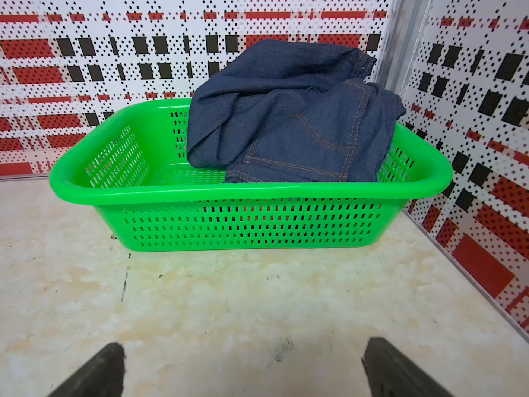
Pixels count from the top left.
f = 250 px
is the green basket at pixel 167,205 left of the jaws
Yes.
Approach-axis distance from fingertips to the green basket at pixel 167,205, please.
0.147 m.
